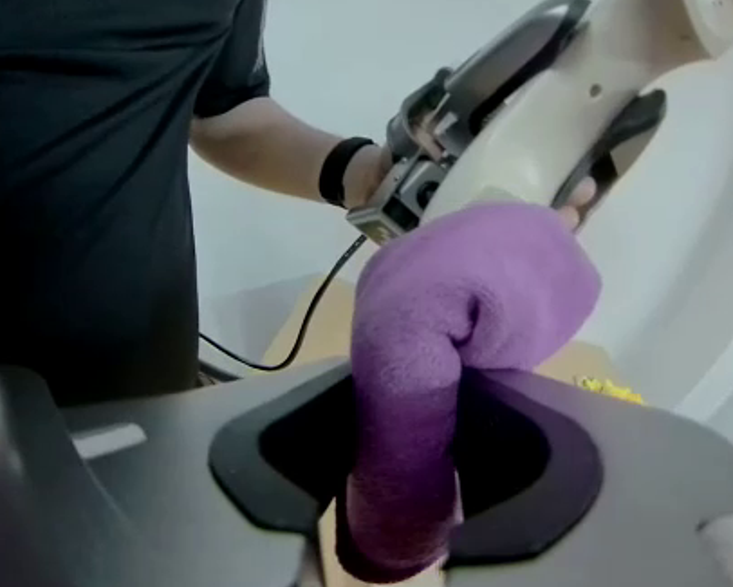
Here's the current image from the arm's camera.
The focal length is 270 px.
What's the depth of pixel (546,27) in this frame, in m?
Looks like 0.052 m.
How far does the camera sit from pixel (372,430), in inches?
It's roughly 3.8 in from the lens.
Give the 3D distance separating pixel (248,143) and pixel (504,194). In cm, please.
Approximately 26.5 cm.
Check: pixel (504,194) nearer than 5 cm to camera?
No.
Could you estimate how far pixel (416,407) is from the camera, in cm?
Estimated at 8.9 cm.
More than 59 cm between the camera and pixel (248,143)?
No.
